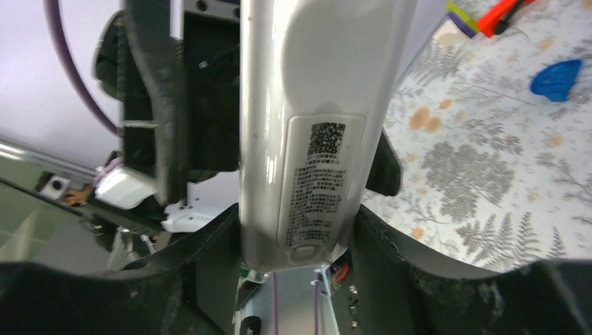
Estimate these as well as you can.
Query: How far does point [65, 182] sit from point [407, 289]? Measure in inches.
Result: About 34.8in, straight-line.
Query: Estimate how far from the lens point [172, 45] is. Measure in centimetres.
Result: Approximately 12.9cm.
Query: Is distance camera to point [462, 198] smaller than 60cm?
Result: yes
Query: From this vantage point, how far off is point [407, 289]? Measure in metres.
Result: 0.068m.
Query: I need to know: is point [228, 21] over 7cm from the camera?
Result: yes
